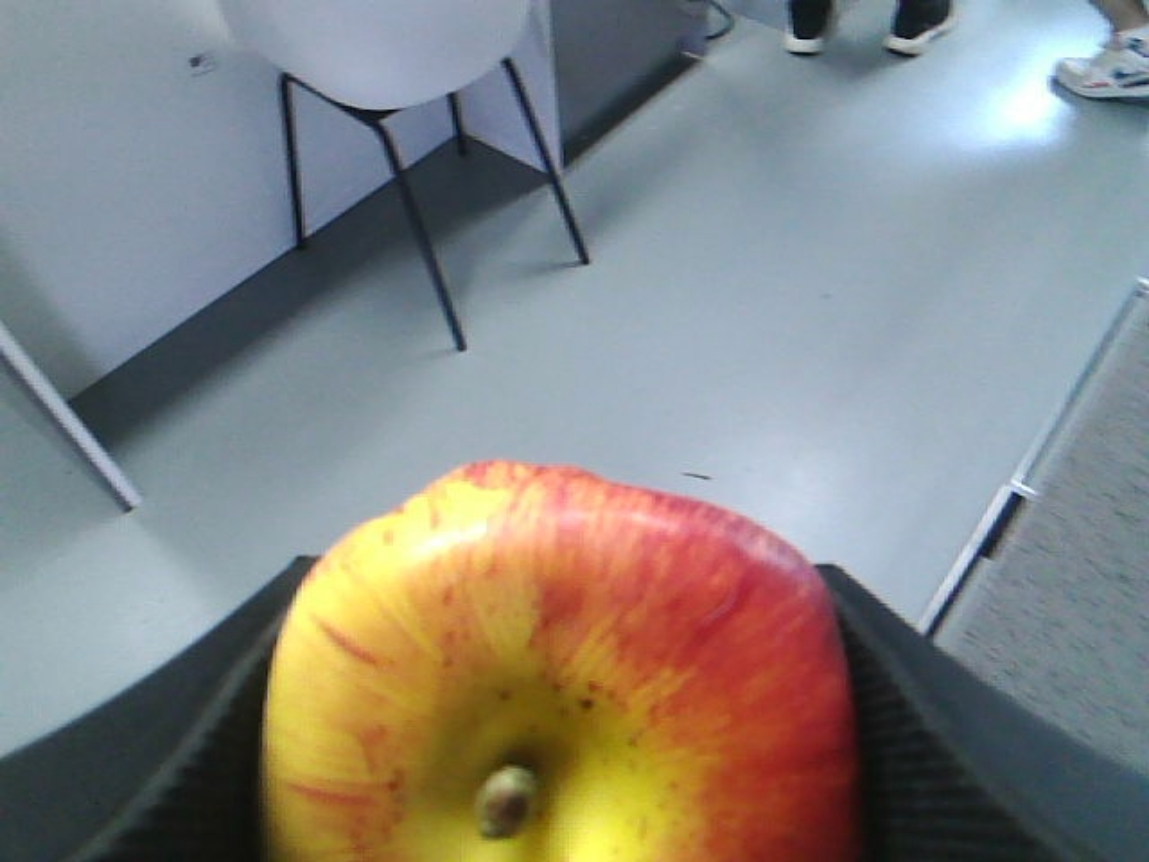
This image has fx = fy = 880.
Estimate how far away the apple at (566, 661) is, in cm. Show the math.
True size ≈ 5.8 cm
Opposite edges: (273, 661), (844, 661)
Apparent size = 844 − 273 = 571 px
Distance = focal length × true size / apparent size = 880 × 5.8 / 571 = 8.9 cm
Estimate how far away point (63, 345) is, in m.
1.681
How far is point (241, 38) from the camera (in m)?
1.548
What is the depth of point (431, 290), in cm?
189.5
